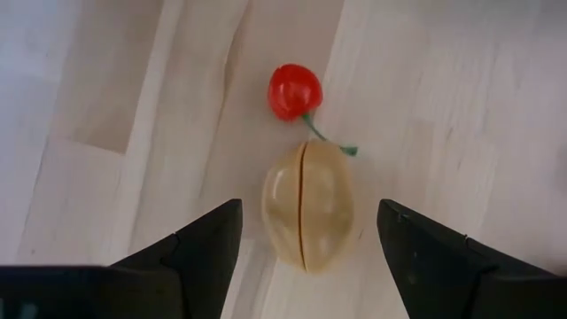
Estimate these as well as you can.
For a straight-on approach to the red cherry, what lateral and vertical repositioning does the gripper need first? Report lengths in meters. 0.006 left, 0.042 up
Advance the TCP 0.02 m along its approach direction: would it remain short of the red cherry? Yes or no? Yes
